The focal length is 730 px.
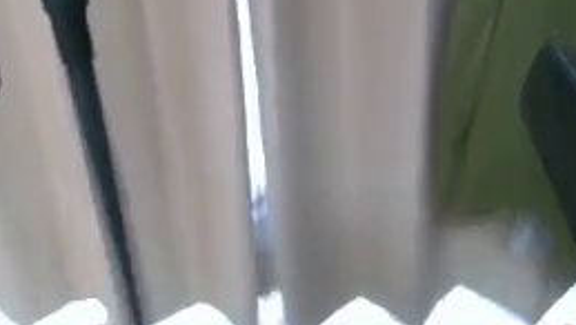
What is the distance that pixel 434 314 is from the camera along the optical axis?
1059 millimetres

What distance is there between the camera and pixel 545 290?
1031 millimetres

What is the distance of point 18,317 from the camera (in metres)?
1.101

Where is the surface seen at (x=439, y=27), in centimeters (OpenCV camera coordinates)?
(14.9, -13.5, 73.1)

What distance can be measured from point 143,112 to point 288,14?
8.34 inches

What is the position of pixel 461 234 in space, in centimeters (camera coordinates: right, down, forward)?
(21.5, 8.9, 94.8)

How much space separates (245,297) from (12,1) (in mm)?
509

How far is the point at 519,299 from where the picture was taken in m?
1.031

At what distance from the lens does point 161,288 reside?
103.0cm

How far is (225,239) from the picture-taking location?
3.050ft

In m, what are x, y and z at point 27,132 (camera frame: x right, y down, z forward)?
(-0.307, -0.035, 0.827)

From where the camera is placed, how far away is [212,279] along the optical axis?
1001mm

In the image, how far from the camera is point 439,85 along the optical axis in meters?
0.785

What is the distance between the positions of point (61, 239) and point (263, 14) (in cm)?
45.5

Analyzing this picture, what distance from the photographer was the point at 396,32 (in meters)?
0.734
